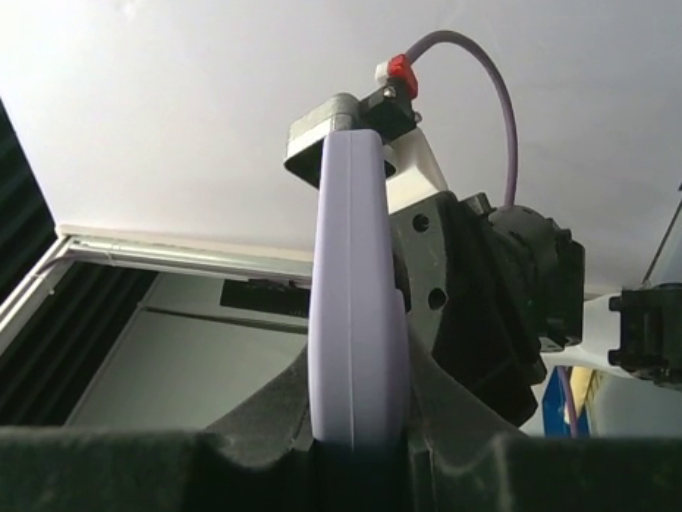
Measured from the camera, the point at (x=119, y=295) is 350.9 cm away.
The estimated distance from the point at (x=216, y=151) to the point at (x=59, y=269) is 33.4 cm.
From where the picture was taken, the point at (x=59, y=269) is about 93.5 cm away.
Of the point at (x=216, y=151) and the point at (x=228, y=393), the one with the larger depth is the point at (x=228, y=393).
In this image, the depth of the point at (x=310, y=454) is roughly 7.1 cm.
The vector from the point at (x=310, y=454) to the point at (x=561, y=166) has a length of 73.1 cm.
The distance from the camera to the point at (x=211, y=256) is 93.9 cm.
